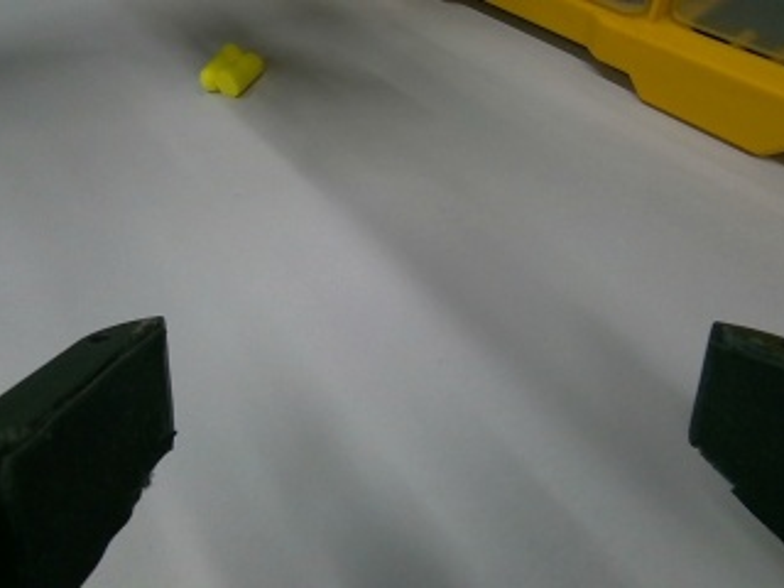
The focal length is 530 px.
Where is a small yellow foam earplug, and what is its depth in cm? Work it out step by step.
Location: (231, 72)
Edges: (211, 92), (251, 52)
Size in the image = sqrt((251 - 211)^2 + (92 - 52)^2) = 57 px
Actual size ≈ 2.6 cm
Depth = focal length * actual size / size in the image = 530 * 2.6 / 57 = 24.2 cm
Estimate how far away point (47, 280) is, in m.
0.19
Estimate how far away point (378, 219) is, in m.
0.19
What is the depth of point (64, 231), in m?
0.21
